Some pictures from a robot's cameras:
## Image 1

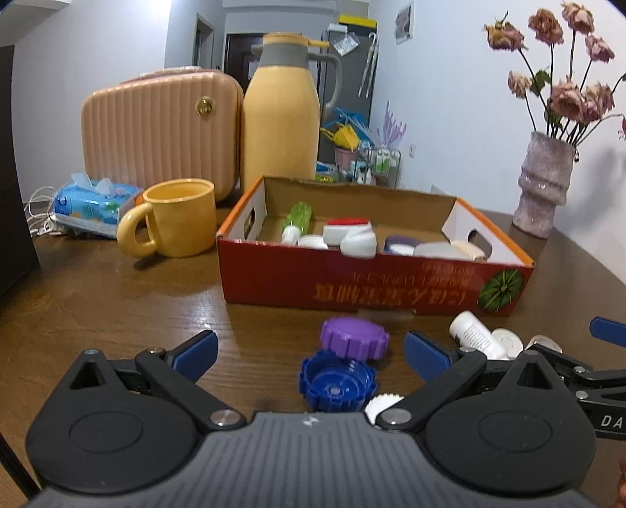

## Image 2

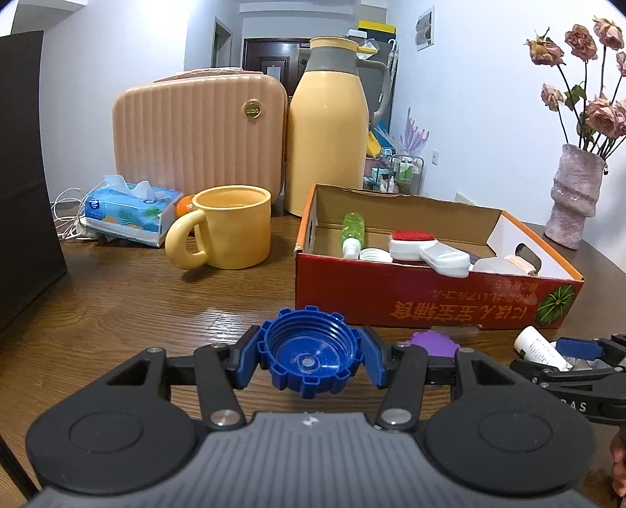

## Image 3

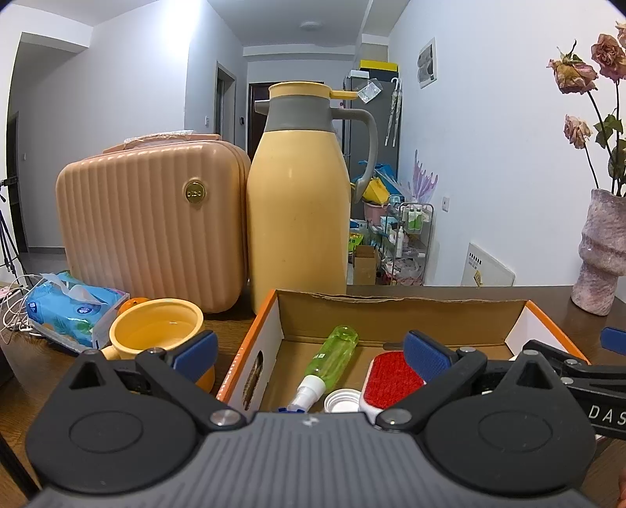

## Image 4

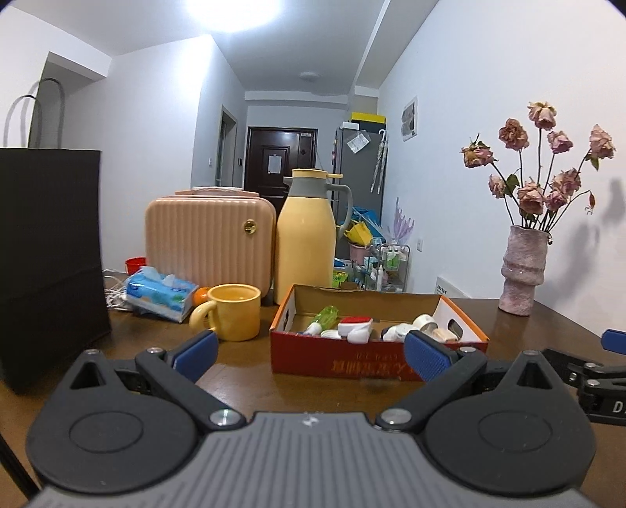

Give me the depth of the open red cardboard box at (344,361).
That's 38.7 centimeters.
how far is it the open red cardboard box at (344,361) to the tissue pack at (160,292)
It's about 36.3 centimeters.
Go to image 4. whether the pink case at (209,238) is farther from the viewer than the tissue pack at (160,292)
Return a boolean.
true
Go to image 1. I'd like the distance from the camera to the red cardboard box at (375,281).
Estimated at 25.6 centimeters.
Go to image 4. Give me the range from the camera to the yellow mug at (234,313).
Looks like 47.0 centimeters.
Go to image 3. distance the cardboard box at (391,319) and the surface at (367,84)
About 282.3 centimeters.
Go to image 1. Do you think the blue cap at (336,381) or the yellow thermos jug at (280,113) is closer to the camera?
The blue cap sits closer.
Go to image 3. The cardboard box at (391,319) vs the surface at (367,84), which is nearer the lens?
Should be the cardboard box at (391,319).
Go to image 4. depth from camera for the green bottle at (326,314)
Approximately 56.1 centimeters.
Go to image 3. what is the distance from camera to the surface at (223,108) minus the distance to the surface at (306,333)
The surface at (223,108) is farther by 306.4 centimeters.
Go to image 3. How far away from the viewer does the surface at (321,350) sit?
The depth is 29.0 centimeters.
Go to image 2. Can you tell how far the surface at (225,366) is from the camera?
Somewhere near 9.9 centimeters.
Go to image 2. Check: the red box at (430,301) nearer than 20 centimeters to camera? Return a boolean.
false
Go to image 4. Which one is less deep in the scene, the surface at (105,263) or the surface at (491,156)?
Going with the surface at (491,156).
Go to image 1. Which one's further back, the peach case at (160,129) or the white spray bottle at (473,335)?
the peach case
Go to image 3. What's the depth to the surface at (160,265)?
35.0 centimeters.
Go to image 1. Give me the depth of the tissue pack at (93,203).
Roughly 33.3 centimeters from the viewpoint.
